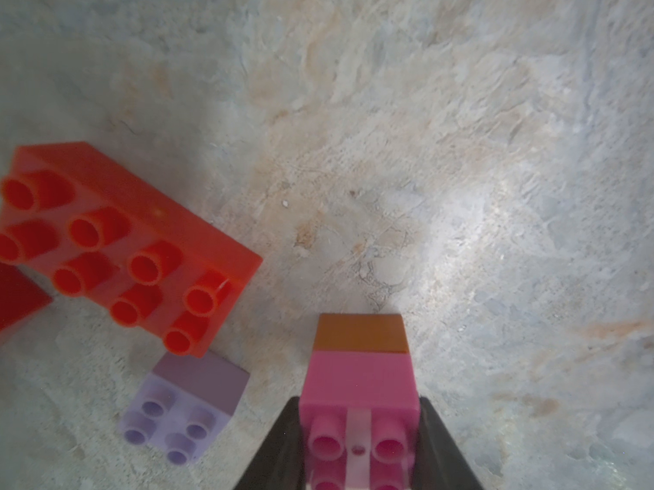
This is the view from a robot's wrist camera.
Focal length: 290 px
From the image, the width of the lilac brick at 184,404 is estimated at 30 millimeters.
